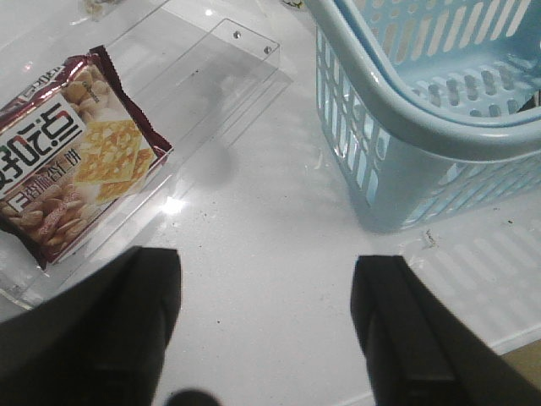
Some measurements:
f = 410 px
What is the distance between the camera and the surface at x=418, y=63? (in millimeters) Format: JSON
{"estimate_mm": 451}
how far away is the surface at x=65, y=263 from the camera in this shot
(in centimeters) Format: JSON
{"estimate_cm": 36.0}
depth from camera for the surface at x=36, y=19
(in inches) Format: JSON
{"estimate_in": 21.0}
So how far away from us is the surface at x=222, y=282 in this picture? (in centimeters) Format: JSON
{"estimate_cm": 35.3}
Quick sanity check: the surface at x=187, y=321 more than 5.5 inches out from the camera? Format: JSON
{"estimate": true}
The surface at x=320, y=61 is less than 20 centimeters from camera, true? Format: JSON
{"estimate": false}
